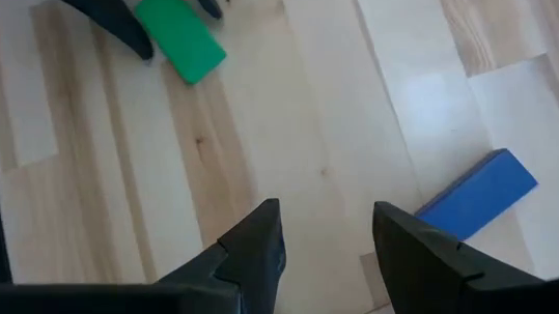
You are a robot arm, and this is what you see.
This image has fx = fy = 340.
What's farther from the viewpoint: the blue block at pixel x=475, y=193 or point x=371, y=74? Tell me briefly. Point x=371, y=74 is further away.
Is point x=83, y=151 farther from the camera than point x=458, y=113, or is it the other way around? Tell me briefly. The farther one is point x=83, y=151.
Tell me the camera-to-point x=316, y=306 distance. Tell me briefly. 19.1 cm or so.
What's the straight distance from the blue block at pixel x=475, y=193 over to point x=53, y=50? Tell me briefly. approx 28.7 cm
